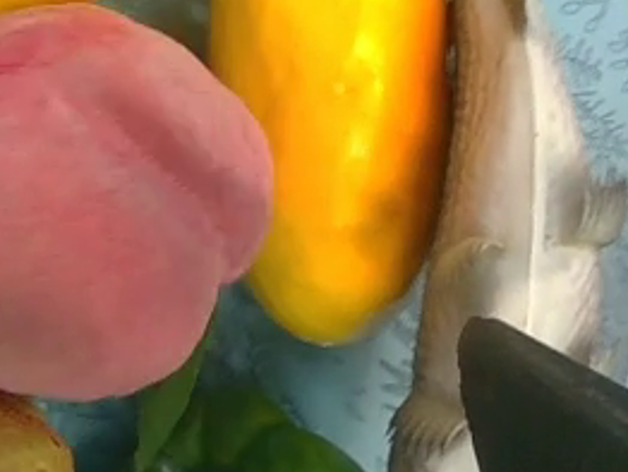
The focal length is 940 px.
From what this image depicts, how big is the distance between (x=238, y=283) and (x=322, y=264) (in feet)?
0.179

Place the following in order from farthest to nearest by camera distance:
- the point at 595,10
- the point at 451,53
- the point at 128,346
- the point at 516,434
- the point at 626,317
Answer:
the point at 626,317, the point at 595,10, the point at 451,53, the point at 128,346, the point at 516,434

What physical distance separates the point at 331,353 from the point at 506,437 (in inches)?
5.61

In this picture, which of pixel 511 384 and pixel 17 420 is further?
pixel 17 420

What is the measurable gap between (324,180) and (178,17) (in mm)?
60

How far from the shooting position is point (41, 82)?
0.461ft

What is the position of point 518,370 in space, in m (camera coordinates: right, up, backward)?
(0.027, -0.018, -0.129)

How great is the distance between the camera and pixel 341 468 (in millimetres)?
215

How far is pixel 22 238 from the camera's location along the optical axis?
14.0 centimetres

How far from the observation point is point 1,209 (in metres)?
0.139

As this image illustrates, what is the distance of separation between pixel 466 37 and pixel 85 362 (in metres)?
0.102

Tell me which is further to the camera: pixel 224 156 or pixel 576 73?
pixel 576 73

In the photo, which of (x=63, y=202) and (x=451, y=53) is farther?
(x=451, y=53)

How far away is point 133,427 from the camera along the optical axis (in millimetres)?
251

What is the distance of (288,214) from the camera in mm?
204

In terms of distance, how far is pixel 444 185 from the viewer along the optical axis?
0.690 feet

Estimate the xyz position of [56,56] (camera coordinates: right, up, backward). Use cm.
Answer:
(-4.0, 2.8, -14.2)

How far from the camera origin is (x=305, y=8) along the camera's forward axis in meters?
0.192

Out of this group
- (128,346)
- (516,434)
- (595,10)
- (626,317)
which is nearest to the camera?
(516,434)

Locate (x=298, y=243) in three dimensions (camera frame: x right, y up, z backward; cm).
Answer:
(-0.4, -0.2, -20.6)

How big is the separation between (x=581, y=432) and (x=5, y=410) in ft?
0.347

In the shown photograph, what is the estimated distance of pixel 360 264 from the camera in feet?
0.683
